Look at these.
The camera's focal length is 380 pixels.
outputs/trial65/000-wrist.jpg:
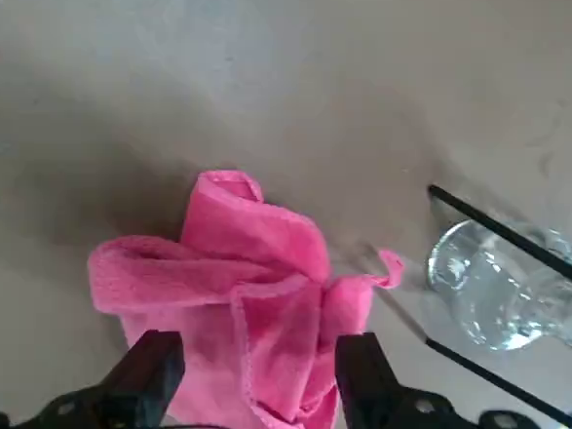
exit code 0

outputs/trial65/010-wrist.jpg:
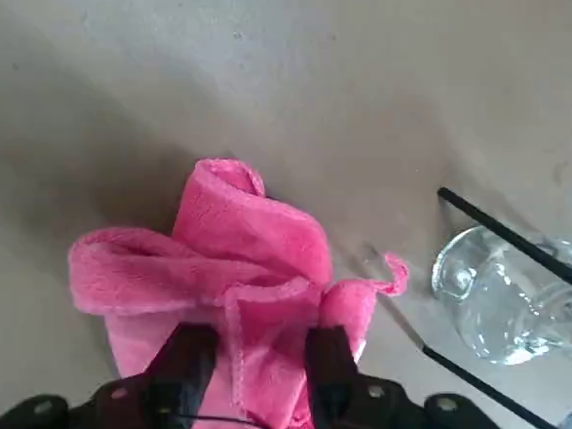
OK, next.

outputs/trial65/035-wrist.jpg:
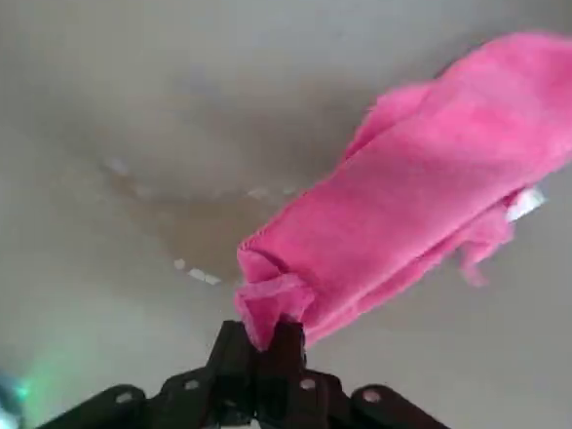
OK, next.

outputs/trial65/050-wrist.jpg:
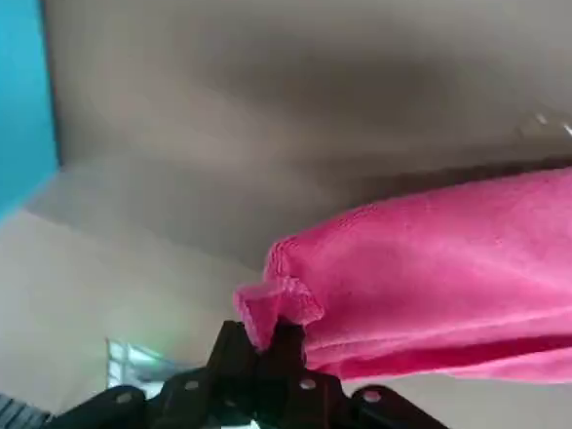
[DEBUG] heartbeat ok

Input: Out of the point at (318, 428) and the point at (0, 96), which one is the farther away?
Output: the point at (0, 96)
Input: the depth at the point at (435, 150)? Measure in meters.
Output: approx. 0.184 m
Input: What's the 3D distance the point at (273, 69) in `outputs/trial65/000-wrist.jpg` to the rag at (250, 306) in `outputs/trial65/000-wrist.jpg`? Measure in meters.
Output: approx. 0.108 m
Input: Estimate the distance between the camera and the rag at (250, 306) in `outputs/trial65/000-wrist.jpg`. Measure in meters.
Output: approx. 0.159 m
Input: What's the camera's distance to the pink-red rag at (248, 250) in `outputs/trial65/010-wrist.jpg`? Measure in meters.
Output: approx. 0.156 m
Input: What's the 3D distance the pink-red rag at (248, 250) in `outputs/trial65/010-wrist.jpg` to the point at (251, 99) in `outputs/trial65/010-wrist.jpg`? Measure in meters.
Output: approx. 0.064 m
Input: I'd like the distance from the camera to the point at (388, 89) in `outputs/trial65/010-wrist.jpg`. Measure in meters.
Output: approx. 0.180 m
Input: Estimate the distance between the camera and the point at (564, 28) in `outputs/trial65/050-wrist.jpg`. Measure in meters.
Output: approx. 0.145 m
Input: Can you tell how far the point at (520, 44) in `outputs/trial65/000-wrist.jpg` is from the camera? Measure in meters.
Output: approx. 0.212 m
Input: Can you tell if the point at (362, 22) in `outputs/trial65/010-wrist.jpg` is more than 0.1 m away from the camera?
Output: yes
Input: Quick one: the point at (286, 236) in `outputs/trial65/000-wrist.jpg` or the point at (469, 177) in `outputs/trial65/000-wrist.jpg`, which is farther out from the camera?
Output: the point at (469, 177) in `outputs/trial65/000-wrist.jpg`
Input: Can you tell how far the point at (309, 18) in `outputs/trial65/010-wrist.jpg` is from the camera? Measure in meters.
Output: approx. 0.159 m
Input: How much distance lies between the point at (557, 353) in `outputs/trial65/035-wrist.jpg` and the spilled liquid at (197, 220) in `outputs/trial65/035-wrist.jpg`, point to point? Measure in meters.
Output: approx. 0.328 m
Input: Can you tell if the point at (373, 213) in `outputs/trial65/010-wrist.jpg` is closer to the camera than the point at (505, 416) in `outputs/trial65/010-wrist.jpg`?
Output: yes
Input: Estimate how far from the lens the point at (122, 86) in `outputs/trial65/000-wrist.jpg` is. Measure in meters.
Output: approx. 0.159 m
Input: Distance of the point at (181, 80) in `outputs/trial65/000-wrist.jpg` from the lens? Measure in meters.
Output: approx. 0.166 m
